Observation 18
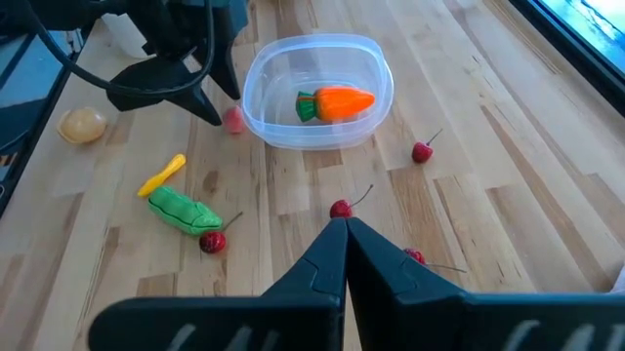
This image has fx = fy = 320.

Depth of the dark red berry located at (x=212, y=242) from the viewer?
It's 31.2 centimeters away.
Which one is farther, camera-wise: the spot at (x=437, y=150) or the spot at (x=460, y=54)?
The spot at (x=460, y=54) is more distant.
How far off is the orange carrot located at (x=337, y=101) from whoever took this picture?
37.8 centimeters, roughly.
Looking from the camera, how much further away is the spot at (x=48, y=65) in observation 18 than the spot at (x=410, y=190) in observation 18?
My estimate is 23.8 centimeters.
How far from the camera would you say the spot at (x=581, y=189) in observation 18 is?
31.7 centimeters, roughly.
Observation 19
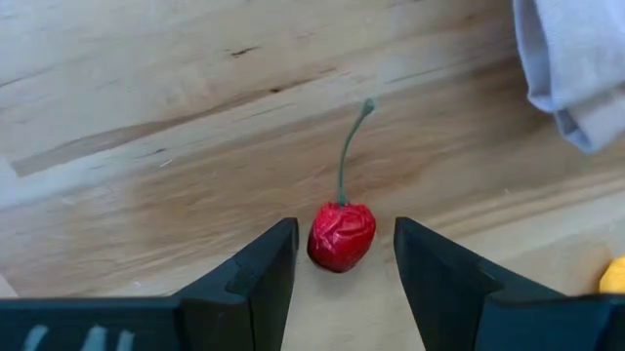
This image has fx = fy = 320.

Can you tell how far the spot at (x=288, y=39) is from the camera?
The camera is 9.4 centimeters from the spot at (x=288, y=39).
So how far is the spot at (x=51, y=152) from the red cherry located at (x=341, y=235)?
It's about 9.2 centimeters.
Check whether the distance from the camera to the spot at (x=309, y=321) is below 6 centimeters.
no
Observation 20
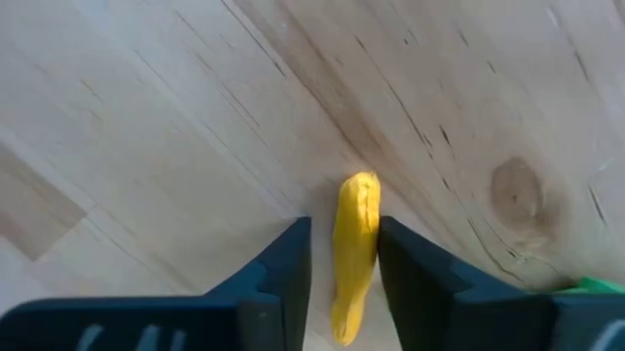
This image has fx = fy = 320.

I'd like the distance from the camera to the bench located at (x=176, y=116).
Roughly 9.7 centimeters.
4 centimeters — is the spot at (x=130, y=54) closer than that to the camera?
no
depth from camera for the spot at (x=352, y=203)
Close to 9.2 centimeters.
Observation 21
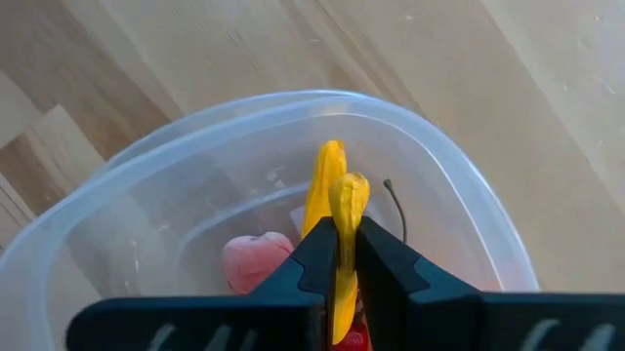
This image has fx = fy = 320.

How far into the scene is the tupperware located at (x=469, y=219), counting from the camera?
I'd estimate 14.1 centimeters.
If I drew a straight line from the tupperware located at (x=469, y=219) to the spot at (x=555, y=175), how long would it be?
It's about 4.6 centimeters.
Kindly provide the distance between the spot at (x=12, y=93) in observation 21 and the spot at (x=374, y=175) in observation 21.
approx 16.8 centimeters
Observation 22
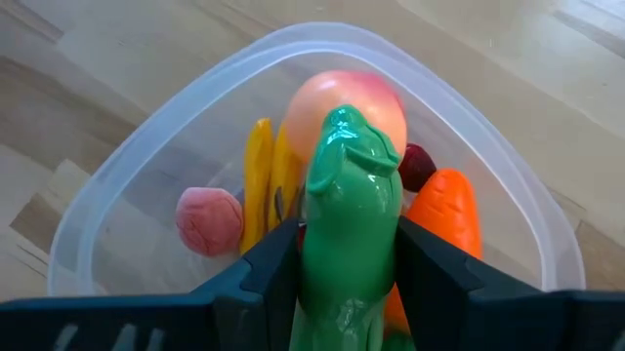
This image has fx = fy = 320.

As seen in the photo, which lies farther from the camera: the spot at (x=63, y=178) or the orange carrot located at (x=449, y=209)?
That's the spot at (x=63, y=178).
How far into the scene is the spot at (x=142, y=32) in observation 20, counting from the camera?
It's roughly 9.0 centimeters from the lens.
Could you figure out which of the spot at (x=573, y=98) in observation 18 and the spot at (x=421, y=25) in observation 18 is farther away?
I think the spot at (x=421, y=25) in observation 18.
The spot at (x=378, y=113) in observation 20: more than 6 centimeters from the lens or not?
yes
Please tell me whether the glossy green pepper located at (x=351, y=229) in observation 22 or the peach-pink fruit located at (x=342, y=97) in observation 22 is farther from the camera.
It would be the peach-pink fruit.
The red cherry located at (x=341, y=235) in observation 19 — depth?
Roughly 9.7 centimeters from the viewpoint.
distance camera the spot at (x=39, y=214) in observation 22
The depth is 16.3 centimeters.
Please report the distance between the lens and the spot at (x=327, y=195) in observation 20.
The depth is 10.5 centimeters.
